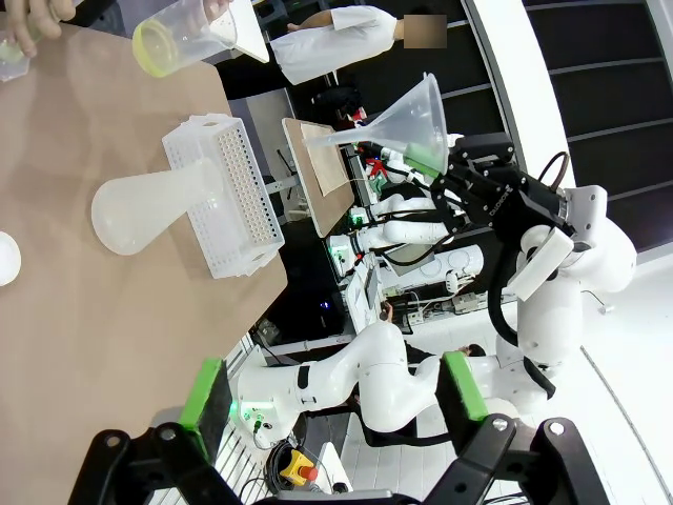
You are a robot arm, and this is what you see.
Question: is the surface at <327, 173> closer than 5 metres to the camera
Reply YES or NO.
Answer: YES

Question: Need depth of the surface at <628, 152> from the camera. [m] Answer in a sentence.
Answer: The depth is 3.77 metres.

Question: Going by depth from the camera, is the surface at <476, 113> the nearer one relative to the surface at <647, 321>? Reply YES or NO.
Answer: NO

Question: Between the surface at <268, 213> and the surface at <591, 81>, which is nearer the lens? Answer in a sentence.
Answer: The closer one is the surface at <268, 213>.

